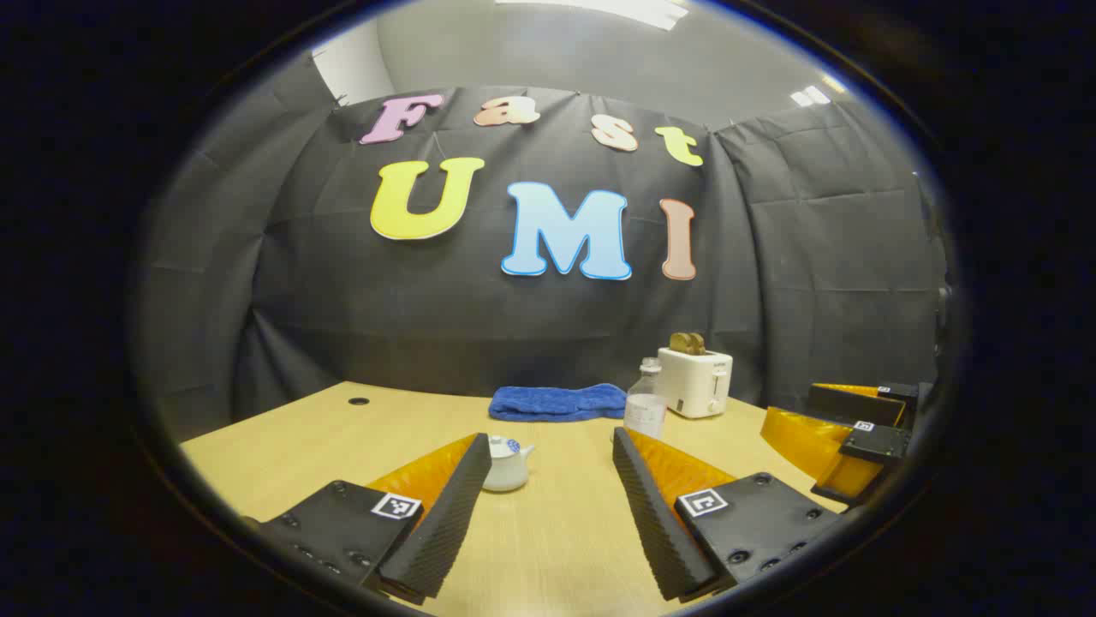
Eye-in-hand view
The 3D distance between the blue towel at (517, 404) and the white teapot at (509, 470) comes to 29.2 centimetres.
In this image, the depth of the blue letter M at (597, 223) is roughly 75.2 centimetres.
